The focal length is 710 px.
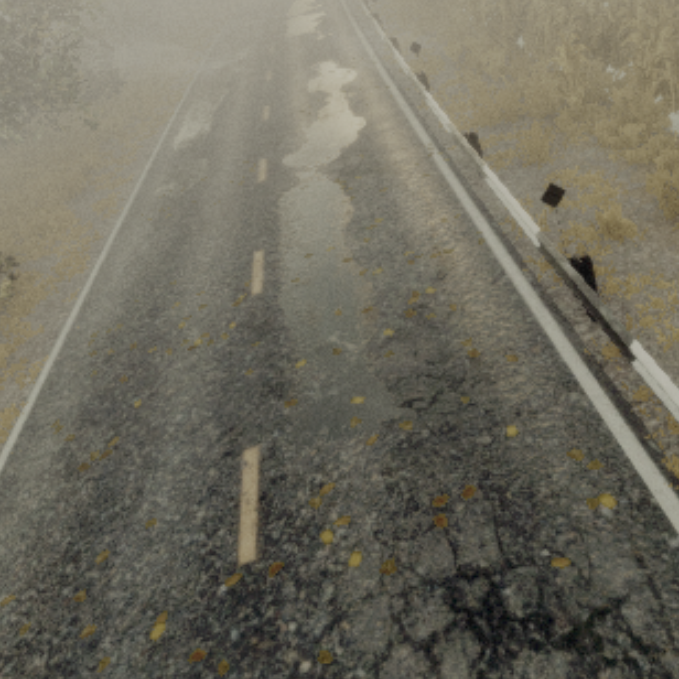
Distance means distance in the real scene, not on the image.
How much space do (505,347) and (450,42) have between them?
48.0ft

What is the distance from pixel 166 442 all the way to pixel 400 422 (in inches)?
116

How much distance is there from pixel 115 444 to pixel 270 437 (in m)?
2.25

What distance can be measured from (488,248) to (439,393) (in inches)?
123

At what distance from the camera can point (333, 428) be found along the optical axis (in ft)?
25.7

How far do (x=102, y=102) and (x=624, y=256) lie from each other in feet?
92.3

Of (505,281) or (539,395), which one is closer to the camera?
(539,395)

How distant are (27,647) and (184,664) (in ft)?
5.90

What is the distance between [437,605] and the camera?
5.74m

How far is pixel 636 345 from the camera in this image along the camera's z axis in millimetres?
6216

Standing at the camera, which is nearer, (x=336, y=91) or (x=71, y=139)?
(x=336, y=91)

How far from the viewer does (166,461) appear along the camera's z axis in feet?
27.7

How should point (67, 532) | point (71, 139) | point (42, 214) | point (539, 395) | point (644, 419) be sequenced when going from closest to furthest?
point (644, 419) < point (539, 395) < point (67, 532) < point (42, 214) < point (71, 139)

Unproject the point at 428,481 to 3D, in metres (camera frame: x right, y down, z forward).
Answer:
(0.86, 1.30, 6.78)

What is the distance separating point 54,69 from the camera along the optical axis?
70.0 feet

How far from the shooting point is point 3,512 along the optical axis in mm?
8942

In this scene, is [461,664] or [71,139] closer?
[461,664]

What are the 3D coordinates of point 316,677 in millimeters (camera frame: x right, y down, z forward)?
(-149, 2492, 5633)

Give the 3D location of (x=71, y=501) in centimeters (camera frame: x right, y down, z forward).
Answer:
(-302, 179, 855)

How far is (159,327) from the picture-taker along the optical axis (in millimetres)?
11311

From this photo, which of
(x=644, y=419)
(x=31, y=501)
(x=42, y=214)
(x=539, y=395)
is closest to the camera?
(x=644, y=419)

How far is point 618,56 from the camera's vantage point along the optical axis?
1487 centimetres
